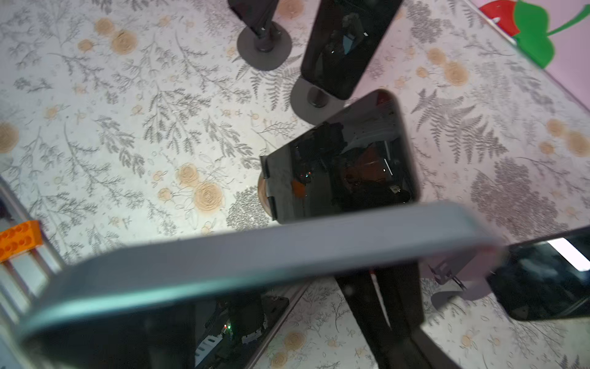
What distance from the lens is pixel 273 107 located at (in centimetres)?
31.3

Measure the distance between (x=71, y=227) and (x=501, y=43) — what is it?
2.321 ft

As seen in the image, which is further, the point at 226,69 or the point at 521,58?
the point at 521,58

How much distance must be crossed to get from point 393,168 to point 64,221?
0.393 m

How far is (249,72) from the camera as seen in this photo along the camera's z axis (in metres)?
0.320

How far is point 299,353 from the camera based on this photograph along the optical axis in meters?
0.262

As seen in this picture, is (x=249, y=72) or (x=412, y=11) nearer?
(x=249, y=72)

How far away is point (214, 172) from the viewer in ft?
0.959

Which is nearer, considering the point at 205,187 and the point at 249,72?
the point at 205,187

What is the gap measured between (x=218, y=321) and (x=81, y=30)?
0.462 metres

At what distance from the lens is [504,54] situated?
349mm

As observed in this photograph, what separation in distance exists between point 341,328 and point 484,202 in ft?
0.884

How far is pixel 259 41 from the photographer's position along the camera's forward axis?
1.058ft

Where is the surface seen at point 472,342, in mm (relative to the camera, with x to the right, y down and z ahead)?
(241, 202, 274)

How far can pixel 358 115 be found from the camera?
0.447 ft

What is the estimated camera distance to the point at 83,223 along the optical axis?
0.273m

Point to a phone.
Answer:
[255,252]

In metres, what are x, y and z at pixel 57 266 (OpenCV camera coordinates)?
(-0.298, 0.104, 0.263)
